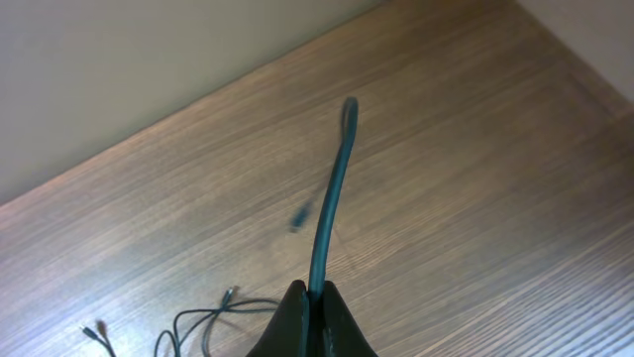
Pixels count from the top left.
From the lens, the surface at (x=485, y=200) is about 459mm away.
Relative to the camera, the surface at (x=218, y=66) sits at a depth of 541mm.
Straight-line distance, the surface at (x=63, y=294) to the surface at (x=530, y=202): 694mm.
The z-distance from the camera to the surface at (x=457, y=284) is 427mm.
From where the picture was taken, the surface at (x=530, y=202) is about 453mm away.
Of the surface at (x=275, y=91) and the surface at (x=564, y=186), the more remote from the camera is the surface at (x=275, y=91).
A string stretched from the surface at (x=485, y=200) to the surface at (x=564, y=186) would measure 113mm.
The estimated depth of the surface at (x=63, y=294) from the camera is 474mm.
